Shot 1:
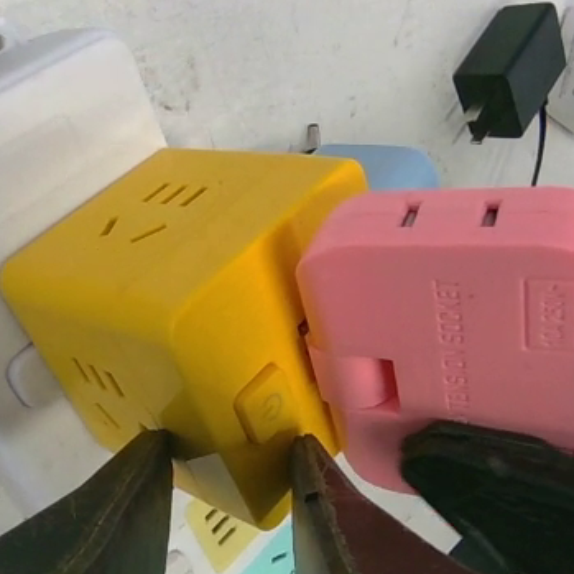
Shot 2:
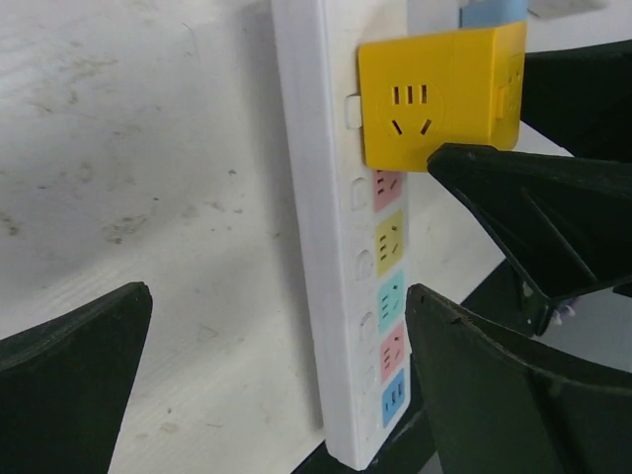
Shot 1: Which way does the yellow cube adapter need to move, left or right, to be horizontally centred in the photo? Right
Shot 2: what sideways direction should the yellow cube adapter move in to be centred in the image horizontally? Left
